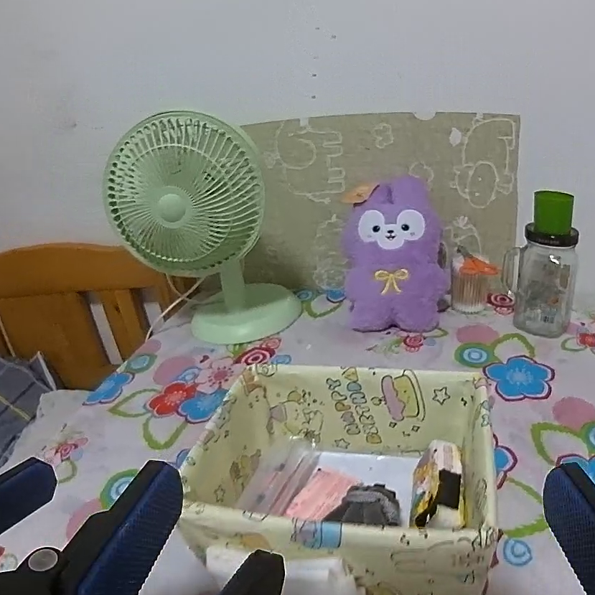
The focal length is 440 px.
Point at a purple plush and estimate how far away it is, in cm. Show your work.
Pixel: (395, 265)
Endpoints: (347, 262), (441, 250)
Size in pixels = √((441 − 347)² + (262 − 250)²) = 95 px
Physical size ≈ 13.0 cm
Distance from the camera = focal length × physical size ÷ size in pixels = 440 × 13.0 ÷ 95 = 60.2 cm
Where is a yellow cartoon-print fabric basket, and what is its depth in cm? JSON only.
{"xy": [337, 549], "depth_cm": 22.7}
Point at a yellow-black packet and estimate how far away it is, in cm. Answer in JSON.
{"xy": [438, 484], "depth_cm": 29.1}
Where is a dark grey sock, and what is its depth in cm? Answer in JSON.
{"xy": [369, 504], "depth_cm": 29.8}
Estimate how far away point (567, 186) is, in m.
0.59
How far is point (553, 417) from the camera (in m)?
0.43
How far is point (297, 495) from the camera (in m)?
0.34
